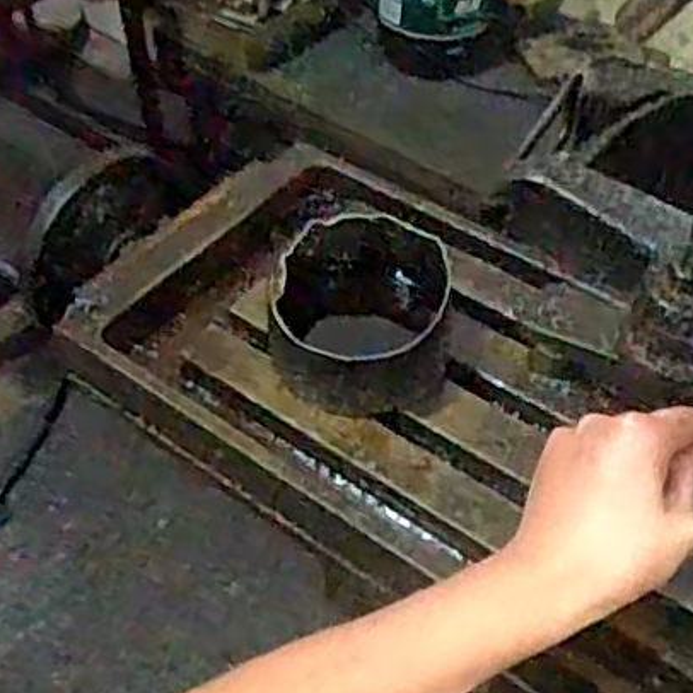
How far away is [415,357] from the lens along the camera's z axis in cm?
58.9

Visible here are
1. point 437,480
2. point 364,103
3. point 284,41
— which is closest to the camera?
point 437,480

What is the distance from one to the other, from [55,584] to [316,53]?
1184mm

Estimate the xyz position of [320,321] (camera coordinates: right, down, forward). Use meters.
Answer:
(-0.015, -0.015, 0.579)

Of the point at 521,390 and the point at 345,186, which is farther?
the point at 345,186

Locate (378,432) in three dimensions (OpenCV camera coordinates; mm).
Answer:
(18, 48, 560)

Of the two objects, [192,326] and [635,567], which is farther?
[192,326]

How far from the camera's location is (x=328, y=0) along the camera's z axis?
1.729m

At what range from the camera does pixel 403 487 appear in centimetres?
53.6

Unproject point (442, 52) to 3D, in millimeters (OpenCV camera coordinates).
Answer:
(150, -457, 1527)

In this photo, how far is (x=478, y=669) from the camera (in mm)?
372

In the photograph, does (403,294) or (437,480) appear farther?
(403,294)

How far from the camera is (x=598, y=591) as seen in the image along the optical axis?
39.0 centimetres

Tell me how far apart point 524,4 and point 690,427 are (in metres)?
1.294

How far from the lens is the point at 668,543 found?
1.319ft

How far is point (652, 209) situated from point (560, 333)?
135 mm

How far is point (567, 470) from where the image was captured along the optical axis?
0.418 metres

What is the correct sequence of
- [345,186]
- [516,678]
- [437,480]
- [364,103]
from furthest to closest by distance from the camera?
[364,103] > [345,186] > [516,678] > [437,480]

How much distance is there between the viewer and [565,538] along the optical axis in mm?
399

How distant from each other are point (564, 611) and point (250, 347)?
0.970ft

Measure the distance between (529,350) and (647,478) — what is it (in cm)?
19.4

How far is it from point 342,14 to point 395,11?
233 mm

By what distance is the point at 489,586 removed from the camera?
38.5 centimetres
